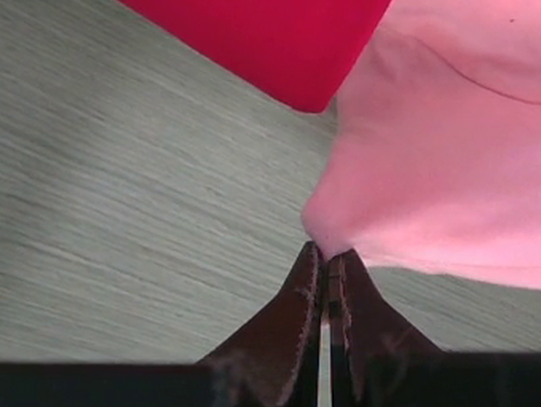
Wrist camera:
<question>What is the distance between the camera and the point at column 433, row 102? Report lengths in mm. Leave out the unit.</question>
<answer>243</answer>
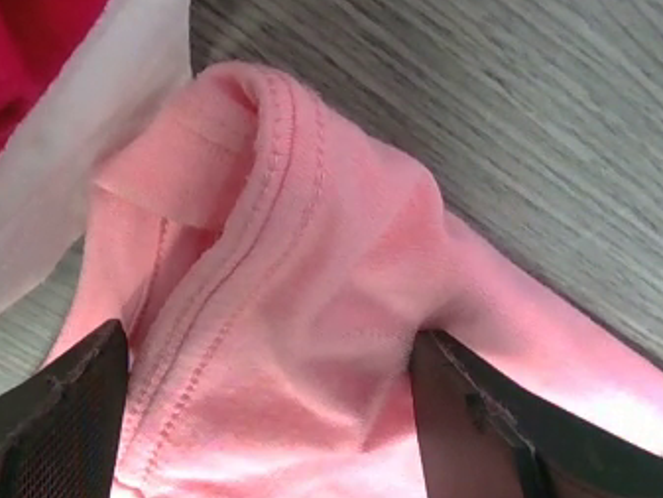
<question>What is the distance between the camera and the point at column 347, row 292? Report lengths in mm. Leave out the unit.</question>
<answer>135</answer>
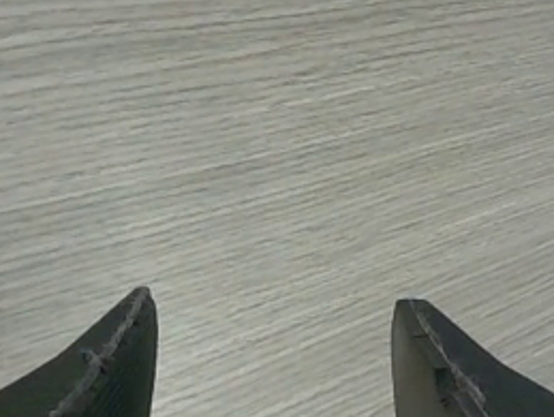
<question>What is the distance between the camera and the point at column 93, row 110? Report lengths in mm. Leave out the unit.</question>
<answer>219</answer>
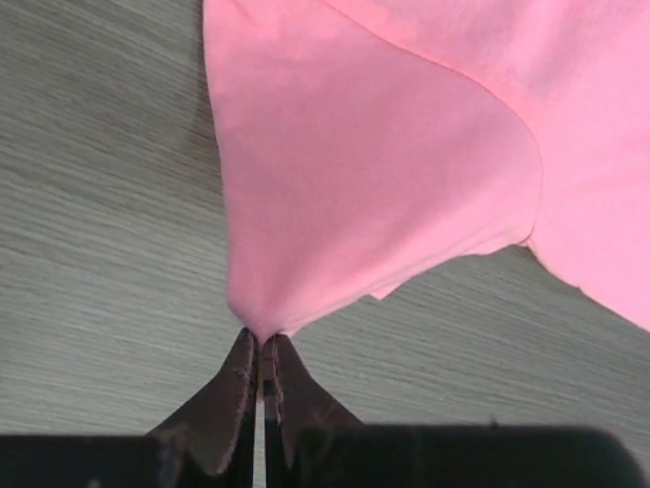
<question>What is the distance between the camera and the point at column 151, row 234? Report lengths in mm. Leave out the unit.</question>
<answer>230</answer>
